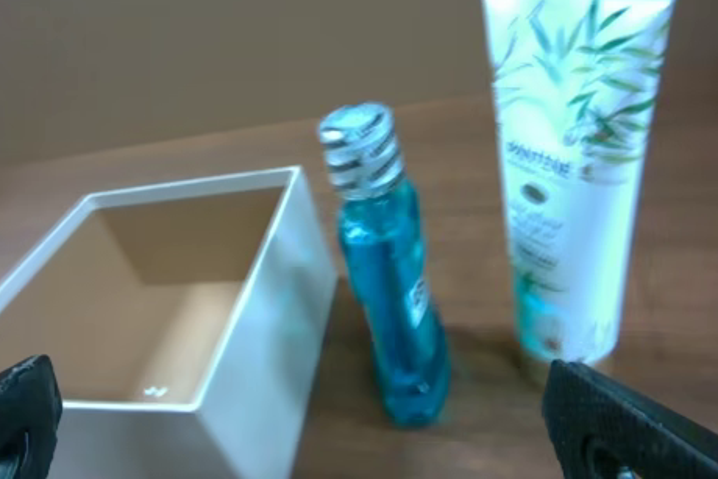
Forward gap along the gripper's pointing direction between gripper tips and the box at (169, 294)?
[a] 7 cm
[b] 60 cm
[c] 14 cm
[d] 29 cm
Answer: [d] 29 cm
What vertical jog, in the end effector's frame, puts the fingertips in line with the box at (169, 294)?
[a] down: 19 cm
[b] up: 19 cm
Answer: [a] down: 19 cm
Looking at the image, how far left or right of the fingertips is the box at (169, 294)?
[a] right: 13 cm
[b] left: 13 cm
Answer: [b] left: 13 cm
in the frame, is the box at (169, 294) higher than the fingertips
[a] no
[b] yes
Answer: [b] yes
